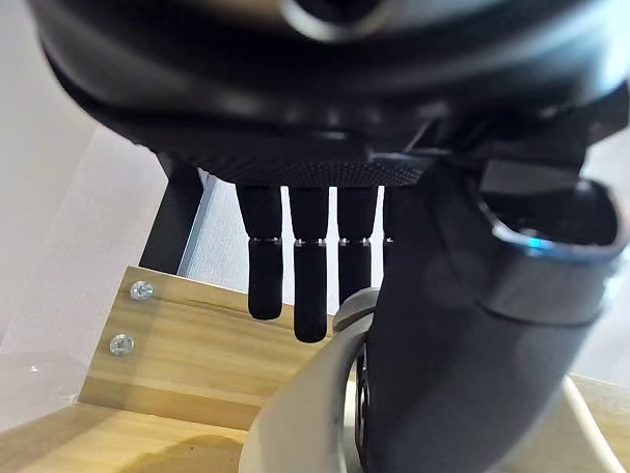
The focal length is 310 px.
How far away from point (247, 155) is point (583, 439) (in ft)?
0.323

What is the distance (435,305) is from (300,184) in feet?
0.160

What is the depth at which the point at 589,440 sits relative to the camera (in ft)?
0.212

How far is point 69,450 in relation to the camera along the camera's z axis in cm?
10.7

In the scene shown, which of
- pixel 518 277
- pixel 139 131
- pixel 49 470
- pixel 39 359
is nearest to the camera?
pixel 518 277

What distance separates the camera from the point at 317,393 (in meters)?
0.063

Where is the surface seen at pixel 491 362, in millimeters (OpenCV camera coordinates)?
(25, 18, 42)

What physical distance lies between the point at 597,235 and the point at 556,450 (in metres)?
0.055

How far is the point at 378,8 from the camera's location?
0.040 metres

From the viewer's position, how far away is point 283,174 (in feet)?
0.237

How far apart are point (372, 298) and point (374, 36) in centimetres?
6.6

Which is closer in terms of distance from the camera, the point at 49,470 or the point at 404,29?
the point at 404,29

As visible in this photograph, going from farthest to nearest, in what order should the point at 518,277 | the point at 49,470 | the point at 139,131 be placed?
the point at 49,470 > the point at 139,131 > the point at 518,277

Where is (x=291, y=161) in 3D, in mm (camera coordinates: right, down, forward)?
(-5, -15, 64)

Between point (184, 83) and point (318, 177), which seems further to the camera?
point (318, 177)

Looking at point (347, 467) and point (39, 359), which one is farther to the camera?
point (39, 359)

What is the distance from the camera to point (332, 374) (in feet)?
0.211

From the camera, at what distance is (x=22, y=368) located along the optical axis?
0.147 meters

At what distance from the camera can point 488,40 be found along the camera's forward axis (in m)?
0.040

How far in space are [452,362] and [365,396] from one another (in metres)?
0.023

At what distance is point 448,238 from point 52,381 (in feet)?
0.608

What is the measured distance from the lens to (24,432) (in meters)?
0.118

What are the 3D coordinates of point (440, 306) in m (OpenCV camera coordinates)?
(0.019, 0.011, 0.045)
